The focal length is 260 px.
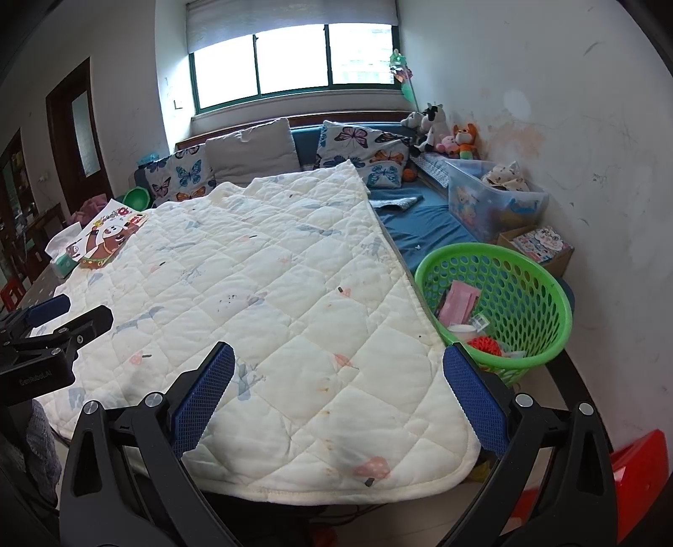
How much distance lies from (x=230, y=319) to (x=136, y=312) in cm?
17.3

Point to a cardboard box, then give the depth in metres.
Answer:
[541,244], 0.731 metres

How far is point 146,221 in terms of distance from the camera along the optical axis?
0.577 metres

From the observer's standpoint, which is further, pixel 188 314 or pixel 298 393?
pixel 188 314

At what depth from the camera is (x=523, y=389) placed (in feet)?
2.432

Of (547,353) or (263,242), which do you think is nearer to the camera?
(547,353)

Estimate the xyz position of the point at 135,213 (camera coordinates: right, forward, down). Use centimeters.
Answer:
(-60.8, 58.8, -17.3)

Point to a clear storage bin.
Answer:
(492, 202)

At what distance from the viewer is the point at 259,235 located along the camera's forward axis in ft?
1.436

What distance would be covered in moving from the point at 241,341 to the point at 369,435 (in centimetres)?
16.2

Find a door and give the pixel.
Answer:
[78, 135]

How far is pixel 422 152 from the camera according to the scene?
4.877ft

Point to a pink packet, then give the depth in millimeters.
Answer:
(457, 299), 435 millimeters

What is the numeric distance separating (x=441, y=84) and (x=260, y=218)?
168.2cm

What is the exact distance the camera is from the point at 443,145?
4.325 ft

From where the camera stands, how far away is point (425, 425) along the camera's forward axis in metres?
0.176

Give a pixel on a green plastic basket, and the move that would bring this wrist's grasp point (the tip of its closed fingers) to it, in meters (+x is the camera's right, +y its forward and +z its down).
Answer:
(526, 278), offset (0.348, 0.262, -0.024)

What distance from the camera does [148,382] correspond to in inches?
8.18

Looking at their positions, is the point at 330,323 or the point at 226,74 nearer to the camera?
the point at 330,323

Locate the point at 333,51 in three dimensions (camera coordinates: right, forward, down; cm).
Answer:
(-4.5, 181.6, -208.9)

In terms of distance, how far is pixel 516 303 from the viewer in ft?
1.384

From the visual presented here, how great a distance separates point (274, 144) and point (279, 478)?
5.542ft
